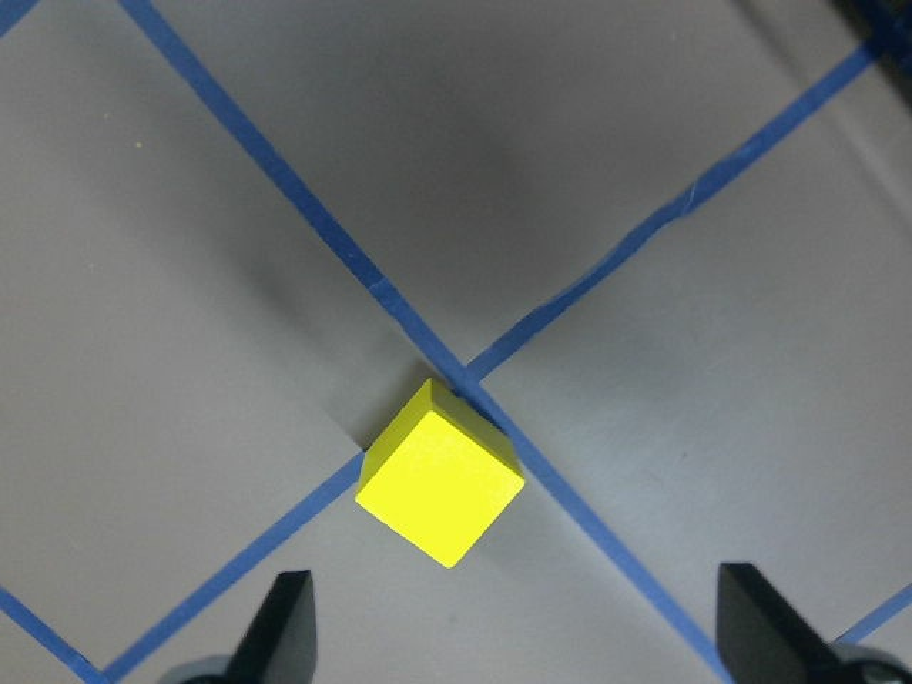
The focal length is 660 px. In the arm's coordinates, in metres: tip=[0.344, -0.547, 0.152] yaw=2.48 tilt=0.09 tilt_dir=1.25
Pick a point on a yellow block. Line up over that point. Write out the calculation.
Yellow block: pixel (442, 473)
Spot straight below the gripper: (481, 432)
Gap right in the picture ≈ -0.017 m
Gap up in the picture ≈ -0.013 m
Picture right, in the arm's axes = (cos(yaw), sin(yaw)) = (cos(2.48), sin(2.48)) = (-0.789, 0.614)
Picture up, in the arm's axes = (-sin(yaw), cos(yaw)) = (-0.614, -0.789)
Move = gap right × picture right + gap up × picture up = -0.017 × (-0.789, 0.614) + (-0.013) × (-0.614, -0.789) = (0.021, 0.000) m
Goal = tip + move = (0.344, -0.547) + (0.021, 0.000) = (0.365, -0.547) m
Distance to move = √(0.021² + 0.000²) = 0.021 m
Lined up already (within 0.02 m)? 0.021 ≥ 0.02, so no
